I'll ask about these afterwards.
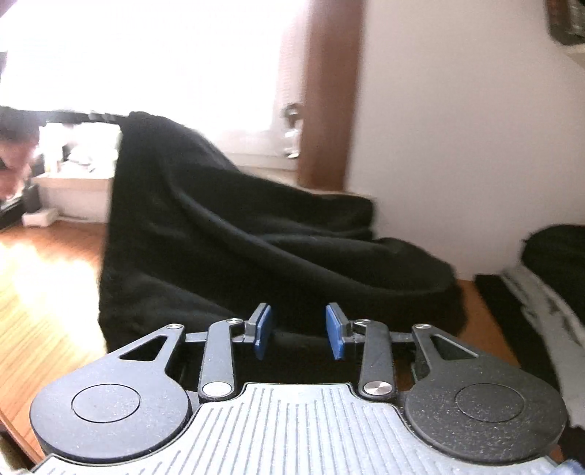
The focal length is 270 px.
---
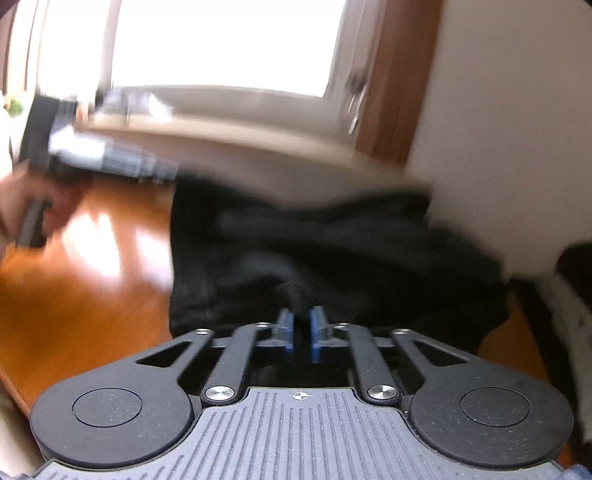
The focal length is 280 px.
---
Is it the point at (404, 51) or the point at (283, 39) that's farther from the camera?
point at (283, 39)
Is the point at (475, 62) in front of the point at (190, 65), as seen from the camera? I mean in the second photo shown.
yep
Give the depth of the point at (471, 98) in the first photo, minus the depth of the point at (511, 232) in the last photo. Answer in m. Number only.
-0.049
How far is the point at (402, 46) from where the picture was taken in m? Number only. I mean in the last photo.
0.259
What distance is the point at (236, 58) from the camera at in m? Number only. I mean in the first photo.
0.420
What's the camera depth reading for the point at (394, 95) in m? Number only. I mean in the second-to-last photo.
0.319
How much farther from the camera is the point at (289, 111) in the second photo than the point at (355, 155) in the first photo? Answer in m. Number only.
0.071
